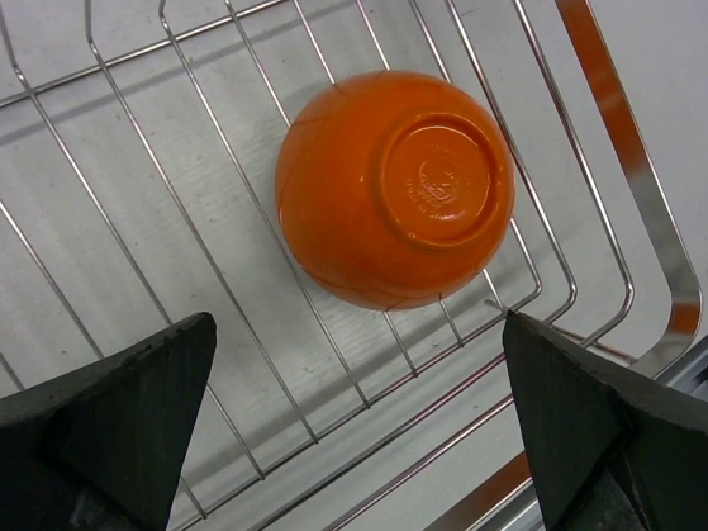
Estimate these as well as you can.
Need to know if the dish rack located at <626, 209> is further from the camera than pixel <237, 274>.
Yes
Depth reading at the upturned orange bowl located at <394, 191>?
18.8 cm
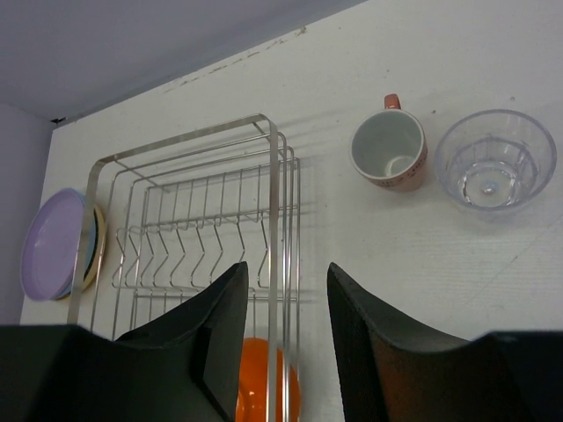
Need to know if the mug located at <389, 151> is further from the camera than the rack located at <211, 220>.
No
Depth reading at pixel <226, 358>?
9.7 cm
